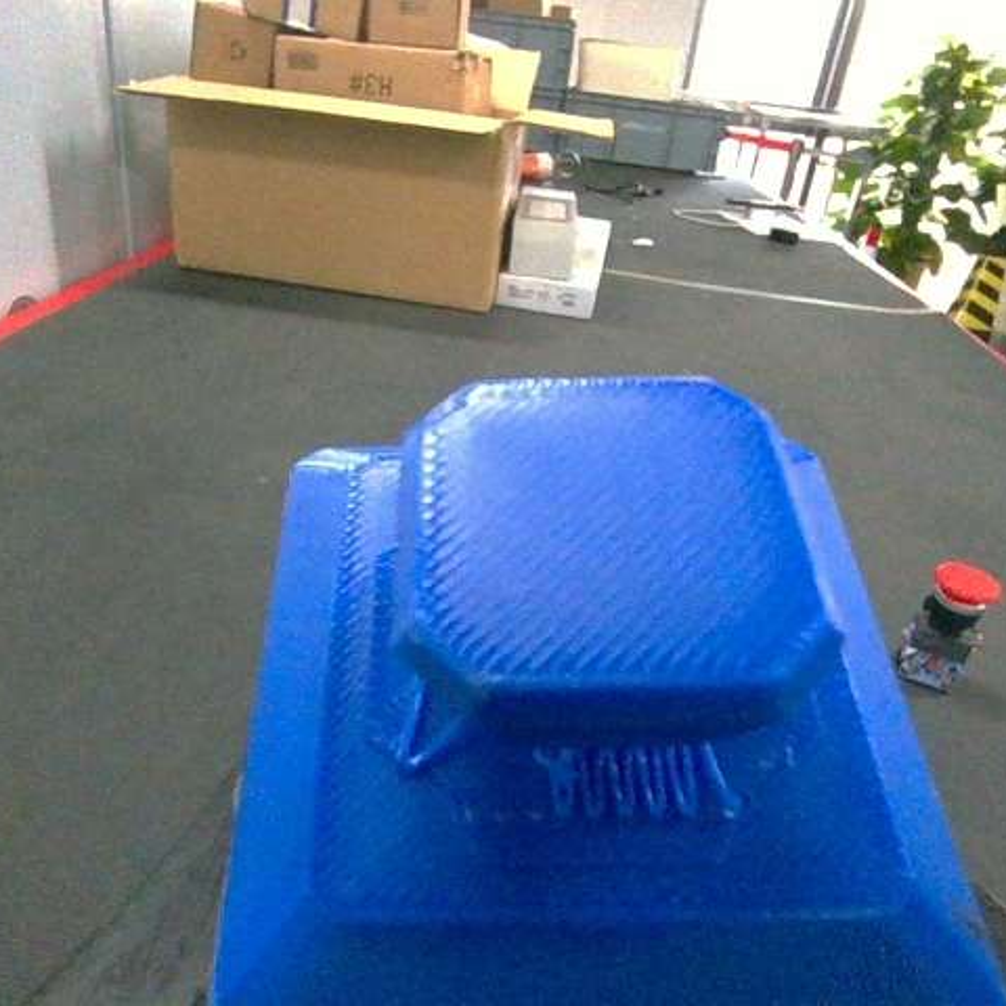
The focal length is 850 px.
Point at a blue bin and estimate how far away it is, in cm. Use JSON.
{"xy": [585, 749], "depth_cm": 6.3}
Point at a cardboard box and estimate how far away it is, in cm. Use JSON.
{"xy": [422, 78], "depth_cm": 107.3}
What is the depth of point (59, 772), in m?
0.42
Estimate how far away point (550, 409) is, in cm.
7.3
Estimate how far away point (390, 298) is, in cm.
118.9
